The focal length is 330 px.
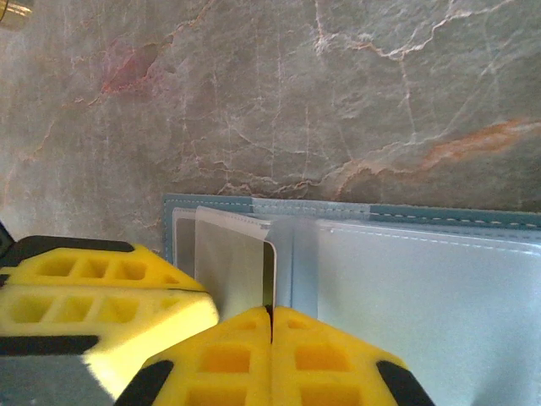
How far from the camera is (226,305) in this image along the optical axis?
125 millimetres

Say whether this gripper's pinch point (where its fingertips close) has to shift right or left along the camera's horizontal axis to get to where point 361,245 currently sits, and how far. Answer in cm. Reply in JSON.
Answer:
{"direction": "right", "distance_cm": 2.4}

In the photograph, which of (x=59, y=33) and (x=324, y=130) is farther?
(x=59, y=33)

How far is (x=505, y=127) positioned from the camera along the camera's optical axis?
7.4 centimetres

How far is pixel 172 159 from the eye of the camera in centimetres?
15.7

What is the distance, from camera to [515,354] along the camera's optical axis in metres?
0.071

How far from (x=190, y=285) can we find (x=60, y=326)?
1.52 inches

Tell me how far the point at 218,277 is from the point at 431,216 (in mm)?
82

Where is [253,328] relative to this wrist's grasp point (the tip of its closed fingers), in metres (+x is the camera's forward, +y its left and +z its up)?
(-0.015, 0.005, 0.005)

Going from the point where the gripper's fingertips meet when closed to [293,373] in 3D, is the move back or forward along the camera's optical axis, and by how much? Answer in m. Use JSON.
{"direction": "back", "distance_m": 0.034}

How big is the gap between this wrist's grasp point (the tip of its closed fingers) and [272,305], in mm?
9

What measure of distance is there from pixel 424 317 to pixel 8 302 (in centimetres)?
11.4

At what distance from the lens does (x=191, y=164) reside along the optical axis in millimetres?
148

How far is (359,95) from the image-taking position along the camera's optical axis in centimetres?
9.6

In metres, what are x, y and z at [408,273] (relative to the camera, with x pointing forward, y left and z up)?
(0.084, -0.035, -0.019)

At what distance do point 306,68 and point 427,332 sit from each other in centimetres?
8.5

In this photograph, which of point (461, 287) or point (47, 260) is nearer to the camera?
point (461, 287)

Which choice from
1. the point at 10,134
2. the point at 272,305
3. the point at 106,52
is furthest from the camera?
the point at 10,134

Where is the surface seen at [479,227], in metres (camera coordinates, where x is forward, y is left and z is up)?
(0.077, -0.048, -0.006)

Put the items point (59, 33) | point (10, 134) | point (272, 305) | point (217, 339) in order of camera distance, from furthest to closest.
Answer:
point (10, 134)
point (59, 33)
point (272, 305)
point (217, 339)

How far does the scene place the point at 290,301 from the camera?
0.106 meters

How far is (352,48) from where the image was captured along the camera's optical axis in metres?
0.097

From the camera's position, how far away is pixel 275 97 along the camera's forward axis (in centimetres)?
11.6

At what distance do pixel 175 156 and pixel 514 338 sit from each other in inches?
5.47

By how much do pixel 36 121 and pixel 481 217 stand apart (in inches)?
13.25

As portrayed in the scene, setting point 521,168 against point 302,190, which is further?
point 302,190

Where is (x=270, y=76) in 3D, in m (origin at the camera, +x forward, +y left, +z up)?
(0.117, 0.001, 0.044)
